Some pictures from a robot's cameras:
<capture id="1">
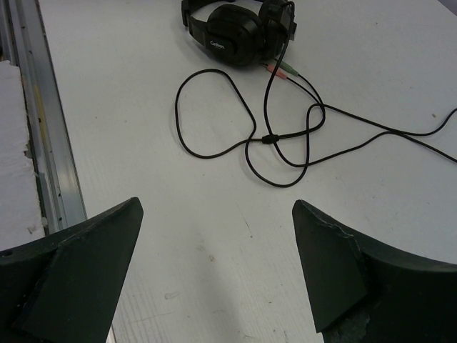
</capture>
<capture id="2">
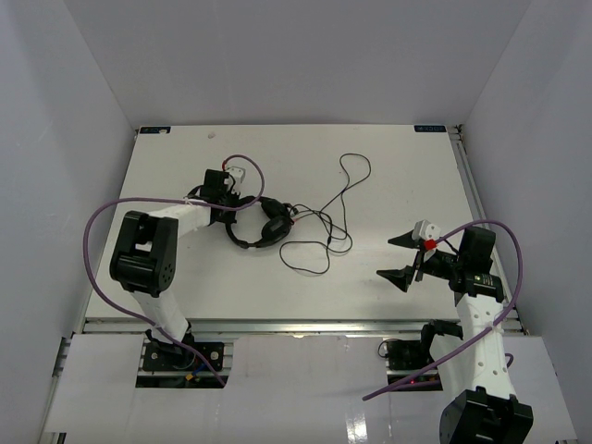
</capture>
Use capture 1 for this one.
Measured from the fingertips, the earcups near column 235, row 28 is 30cm away.
